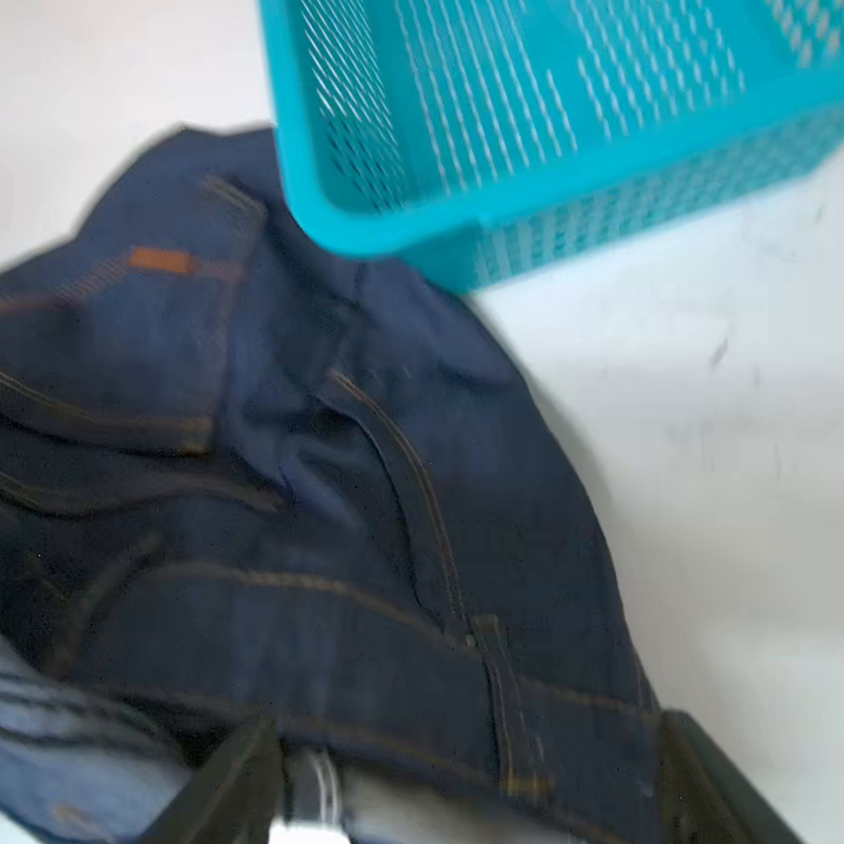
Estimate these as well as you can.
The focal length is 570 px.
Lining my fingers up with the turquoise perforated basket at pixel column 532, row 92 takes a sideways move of 44 mm to the right.
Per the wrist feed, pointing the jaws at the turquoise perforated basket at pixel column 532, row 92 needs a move up.
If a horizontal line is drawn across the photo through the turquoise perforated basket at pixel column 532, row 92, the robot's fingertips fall below it.
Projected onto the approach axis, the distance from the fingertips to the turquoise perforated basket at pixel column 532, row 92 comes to 300 mm.
